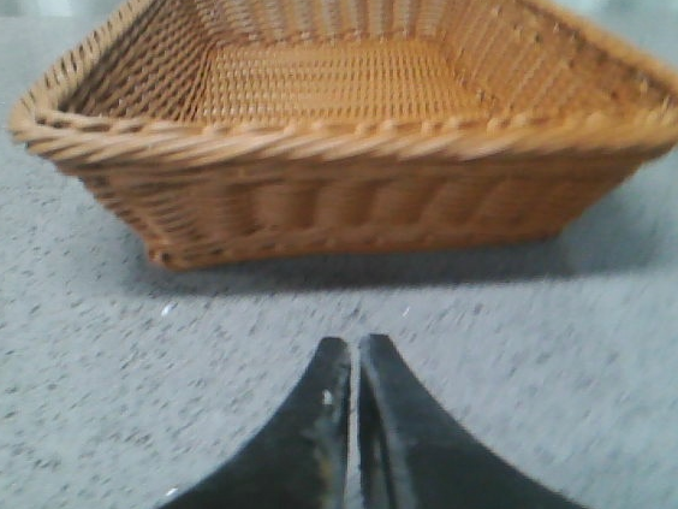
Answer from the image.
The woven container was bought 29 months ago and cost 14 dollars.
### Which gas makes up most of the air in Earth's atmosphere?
Nitrogen

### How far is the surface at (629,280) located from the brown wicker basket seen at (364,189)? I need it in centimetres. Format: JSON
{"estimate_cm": 11.3}

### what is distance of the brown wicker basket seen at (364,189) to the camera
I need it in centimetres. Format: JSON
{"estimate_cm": 20.2}

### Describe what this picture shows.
An empty brown woven basket sits on a speckled grey surface, with the dark tips of a gripper reaching in from the bottom edge.

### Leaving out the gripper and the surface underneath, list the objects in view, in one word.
Basket

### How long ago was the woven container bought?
29 months ago

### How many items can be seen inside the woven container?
None

